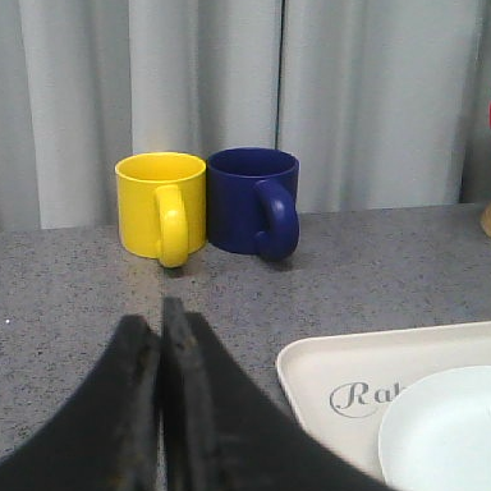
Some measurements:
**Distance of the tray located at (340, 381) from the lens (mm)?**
About 424 mm

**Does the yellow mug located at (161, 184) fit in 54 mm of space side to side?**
Nope

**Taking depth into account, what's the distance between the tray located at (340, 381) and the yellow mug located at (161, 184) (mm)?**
About 234 mm

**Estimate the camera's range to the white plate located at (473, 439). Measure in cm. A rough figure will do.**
About 37 cm

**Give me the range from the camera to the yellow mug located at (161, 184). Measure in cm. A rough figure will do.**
About 57 cm

